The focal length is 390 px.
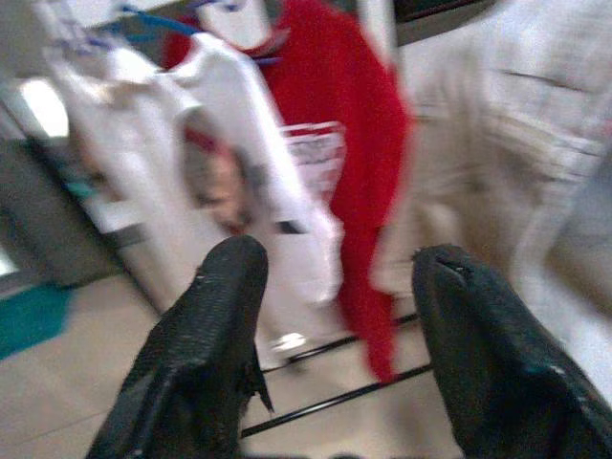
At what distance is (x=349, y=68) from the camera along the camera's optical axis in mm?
425

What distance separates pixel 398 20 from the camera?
0.989 meters

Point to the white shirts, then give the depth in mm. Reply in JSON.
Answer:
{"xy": [239, 162], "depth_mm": 429}

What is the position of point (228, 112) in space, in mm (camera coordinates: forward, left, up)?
(408, 84, 127)

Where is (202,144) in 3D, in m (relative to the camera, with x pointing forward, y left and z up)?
(0.422, 0.115, 0.096)

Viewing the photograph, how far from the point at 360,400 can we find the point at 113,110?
2.451ft

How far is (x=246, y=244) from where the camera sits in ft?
0.310

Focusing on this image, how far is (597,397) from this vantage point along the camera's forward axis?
59mm

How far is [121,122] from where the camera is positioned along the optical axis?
1.500ft

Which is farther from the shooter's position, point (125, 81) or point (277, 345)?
point (277, 345)

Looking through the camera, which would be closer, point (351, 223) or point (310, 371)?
point (351, 223)

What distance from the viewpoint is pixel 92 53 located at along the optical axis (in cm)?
43.5

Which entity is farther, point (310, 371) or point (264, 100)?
point (310, 371)

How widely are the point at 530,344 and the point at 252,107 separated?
385 millimetres

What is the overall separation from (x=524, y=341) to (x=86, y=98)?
1.779 ft

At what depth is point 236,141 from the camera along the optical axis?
1.383 ft

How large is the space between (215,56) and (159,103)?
8.2cm

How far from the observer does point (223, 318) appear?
6.8cm
